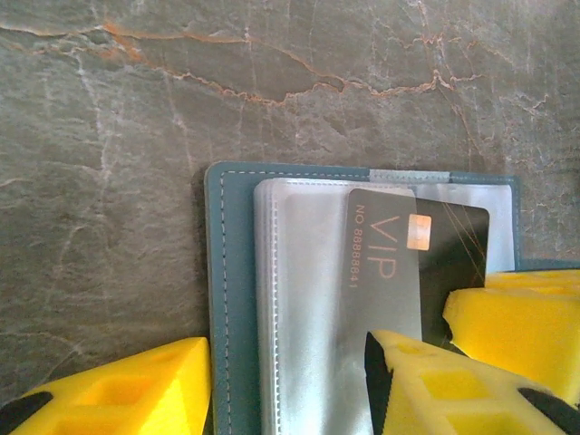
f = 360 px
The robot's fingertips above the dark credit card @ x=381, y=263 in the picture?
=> No.
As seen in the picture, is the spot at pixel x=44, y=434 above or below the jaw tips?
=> In the picture, the spot at pixel x=44, y=434 is below the jaw tips.
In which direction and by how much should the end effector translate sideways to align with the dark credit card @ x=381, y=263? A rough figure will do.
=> Probably 0.03 meters to the right.
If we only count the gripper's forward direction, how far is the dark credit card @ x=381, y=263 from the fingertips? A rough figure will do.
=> That'd be 0.02 meters.
